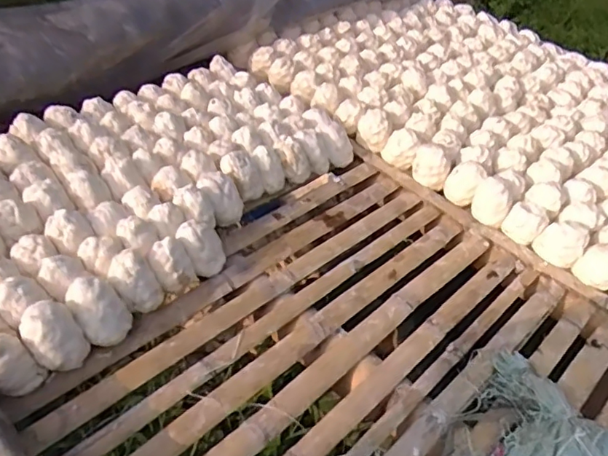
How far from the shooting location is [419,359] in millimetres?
880

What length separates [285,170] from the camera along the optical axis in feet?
3.576

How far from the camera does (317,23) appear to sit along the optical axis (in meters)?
1.528

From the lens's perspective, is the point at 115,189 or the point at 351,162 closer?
the point at 115,189

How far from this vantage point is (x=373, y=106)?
1279mm

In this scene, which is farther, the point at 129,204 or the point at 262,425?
the point at 129,204

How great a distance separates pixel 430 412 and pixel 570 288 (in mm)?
442

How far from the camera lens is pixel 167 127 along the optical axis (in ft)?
3.481

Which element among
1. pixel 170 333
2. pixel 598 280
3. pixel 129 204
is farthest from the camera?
pixel 598 280

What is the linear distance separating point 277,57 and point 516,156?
629 mm

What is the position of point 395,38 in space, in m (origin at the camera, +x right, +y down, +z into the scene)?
(0.261, -0.545, 1.575)

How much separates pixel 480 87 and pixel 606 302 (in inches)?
25.62

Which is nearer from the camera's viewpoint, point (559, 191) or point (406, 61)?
point (559, 191)

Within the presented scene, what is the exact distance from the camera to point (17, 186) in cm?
88.7

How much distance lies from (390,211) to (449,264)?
169 millimetres

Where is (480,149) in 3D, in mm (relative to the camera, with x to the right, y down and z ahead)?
(390, -173, 1209)

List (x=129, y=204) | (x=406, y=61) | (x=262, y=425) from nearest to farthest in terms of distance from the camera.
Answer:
(x=262, y=425), (x=129, y=204), (x=406, y=61)

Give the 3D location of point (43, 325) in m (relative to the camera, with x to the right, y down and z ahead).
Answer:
(-0.329, 0.123, 0.688)

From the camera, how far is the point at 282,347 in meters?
0.838

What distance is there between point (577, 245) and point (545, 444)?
0.435 m

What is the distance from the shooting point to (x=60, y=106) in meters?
1.019

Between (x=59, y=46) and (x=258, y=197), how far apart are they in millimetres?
484

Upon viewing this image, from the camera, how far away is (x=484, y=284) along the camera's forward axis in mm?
1034
